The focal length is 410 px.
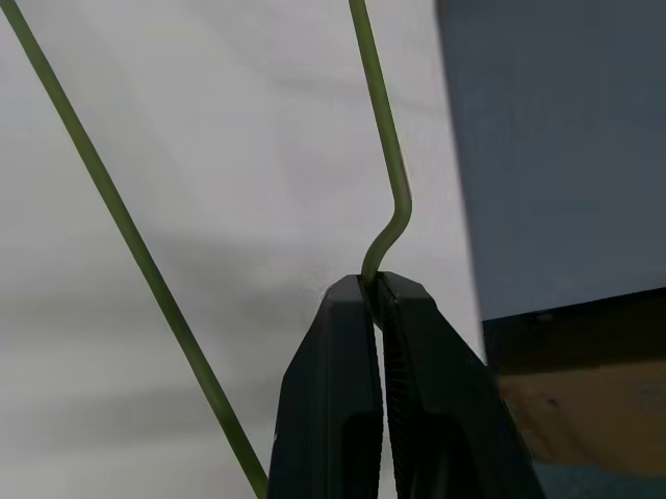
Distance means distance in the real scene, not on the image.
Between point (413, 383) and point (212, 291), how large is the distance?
9.5 cm

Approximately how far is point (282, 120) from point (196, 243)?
73 mm

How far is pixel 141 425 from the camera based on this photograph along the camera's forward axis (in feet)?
0.395

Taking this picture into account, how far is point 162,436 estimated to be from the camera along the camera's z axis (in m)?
0.121

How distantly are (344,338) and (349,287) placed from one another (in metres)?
0.019

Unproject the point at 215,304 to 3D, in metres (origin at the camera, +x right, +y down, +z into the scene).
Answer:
(-0.039, 0.019, 0.141)

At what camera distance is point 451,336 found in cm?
7.2

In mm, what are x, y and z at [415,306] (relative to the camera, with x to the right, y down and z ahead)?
(17, 11, 79)

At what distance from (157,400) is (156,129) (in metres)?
0.097

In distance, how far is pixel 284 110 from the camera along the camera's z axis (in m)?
0.187

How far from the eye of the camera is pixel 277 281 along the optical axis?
159mm

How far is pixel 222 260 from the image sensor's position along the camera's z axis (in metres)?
0.150

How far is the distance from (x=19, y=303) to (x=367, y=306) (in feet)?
0.345

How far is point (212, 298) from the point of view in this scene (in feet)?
0.463

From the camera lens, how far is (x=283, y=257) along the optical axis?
6.44 inches

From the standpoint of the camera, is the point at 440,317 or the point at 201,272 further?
the point at 201,272

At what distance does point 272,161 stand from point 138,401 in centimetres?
10.4

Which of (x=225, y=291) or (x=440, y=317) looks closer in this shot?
(x=440, y=317)

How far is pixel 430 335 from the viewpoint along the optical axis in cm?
7.2

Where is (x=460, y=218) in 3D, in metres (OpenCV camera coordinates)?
(0.069, -0.016, 0.215)
